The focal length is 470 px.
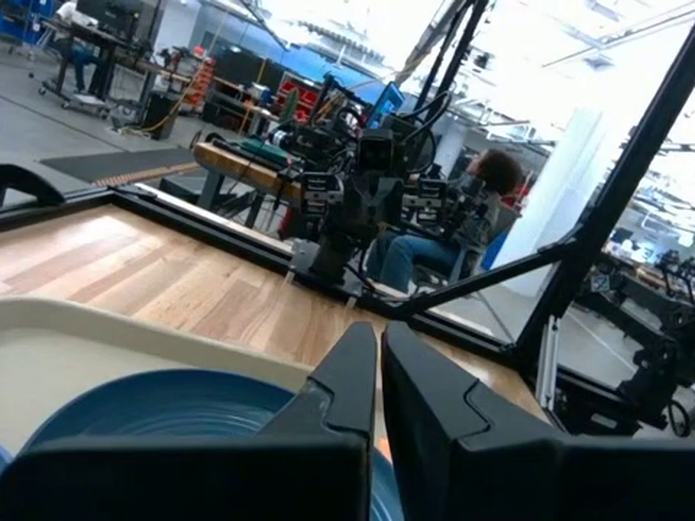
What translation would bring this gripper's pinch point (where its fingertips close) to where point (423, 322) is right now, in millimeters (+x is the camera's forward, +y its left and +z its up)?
(679, -118, -84)

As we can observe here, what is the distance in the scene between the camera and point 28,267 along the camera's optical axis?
48.6 centimetres

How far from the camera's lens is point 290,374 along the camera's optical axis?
1.506ft

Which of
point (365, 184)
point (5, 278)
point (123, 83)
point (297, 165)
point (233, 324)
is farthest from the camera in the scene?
point (123, 83)

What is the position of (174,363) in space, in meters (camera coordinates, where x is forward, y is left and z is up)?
(0.420, 0.156, -0.093)

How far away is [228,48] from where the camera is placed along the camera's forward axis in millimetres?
5001

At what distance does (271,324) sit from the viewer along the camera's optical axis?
1.940 feet

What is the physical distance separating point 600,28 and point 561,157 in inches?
51.21

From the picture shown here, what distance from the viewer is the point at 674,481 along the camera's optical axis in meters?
0.04

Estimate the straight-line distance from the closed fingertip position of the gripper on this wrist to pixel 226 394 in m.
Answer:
0.27

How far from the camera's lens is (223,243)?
76.7 centimetres

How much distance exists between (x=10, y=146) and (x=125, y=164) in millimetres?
821

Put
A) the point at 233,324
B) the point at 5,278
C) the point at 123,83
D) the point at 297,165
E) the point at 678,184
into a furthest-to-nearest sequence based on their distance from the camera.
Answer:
the point at 123,83, the point at 678,184, the point at 297,165, the point at 233,324, the point at 5,278

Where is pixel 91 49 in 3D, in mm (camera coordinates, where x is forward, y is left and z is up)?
(4983, 2739, 2258)

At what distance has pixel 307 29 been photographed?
5.00 m

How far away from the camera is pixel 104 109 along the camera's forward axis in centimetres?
495.4

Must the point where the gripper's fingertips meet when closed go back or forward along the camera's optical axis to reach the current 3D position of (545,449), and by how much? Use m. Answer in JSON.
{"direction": "back", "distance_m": 0.071}

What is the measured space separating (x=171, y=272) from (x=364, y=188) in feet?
0.99

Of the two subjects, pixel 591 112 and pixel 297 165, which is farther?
pixel 591 112

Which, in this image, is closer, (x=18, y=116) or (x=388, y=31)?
(x=18, y=116)

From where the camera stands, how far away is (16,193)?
0.60 m

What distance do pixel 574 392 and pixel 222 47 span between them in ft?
17.16

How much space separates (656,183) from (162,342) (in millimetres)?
5298

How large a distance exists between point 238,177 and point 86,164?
7.619 ft

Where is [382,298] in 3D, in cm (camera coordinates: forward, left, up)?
(78.8, -5.9, -6.4)

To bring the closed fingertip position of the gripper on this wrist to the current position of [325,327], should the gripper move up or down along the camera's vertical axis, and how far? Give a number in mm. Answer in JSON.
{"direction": "down", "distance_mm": 74}

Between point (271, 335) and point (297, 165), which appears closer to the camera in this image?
point (271, 335)
